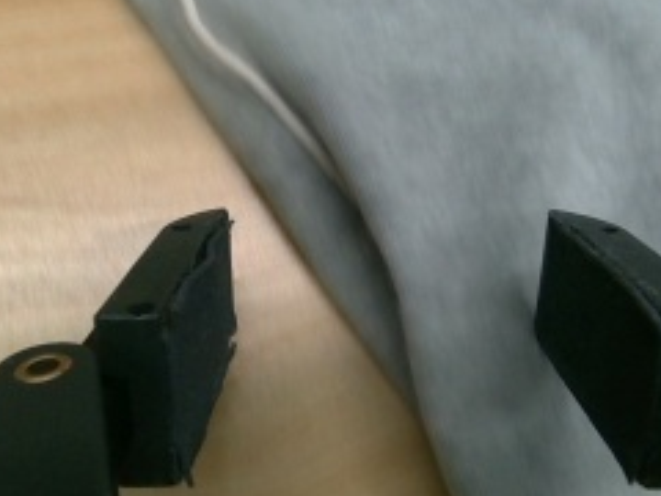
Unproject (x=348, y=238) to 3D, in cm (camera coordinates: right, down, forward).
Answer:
(0.3, -0.2, 10.1)

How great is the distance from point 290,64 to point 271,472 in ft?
0.240

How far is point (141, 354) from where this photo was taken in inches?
2.64

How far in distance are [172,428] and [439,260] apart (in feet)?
0.168

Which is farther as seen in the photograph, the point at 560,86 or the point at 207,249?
the point at 560,86

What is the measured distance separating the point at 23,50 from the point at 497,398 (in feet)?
0.377

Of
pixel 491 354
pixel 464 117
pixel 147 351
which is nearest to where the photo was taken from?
pixel 147 351

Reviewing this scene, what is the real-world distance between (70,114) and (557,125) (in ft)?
0.328

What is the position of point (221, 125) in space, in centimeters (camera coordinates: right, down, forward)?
(-2.1, -2.4, 11.5)

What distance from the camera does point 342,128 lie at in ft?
0.347

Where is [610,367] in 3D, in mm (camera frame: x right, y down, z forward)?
(36, 15, 78)

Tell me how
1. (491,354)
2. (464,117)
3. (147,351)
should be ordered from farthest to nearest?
(464,117) → (491,354) → (147,351)

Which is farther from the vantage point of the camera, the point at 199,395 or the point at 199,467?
the point at 199,467

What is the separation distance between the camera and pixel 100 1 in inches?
5.10

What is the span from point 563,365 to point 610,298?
16mm

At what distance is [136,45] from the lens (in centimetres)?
12.7

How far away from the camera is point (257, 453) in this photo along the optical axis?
104mm

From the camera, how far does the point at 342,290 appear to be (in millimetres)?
101

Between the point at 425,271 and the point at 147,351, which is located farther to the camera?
the point at 425,271

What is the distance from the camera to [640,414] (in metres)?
0.072

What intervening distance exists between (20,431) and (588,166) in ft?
0.355

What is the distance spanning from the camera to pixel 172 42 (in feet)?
0.409

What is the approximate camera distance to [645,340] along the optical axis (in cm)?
7.1
